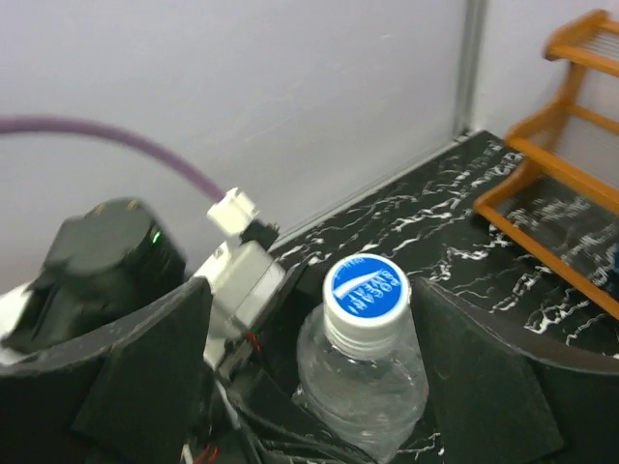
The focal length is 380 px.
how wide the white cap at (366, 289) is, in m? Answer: 0.028 meters
